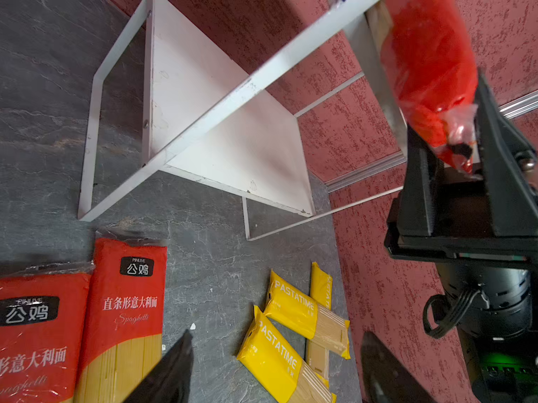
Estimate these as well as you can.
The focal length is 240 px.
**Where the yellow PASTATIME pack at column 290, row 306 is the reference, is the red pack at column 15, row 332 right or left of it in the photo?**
Left

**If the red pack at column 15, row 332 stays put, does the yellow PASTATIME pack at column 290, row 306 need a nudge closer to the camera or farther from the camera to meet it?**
Closer

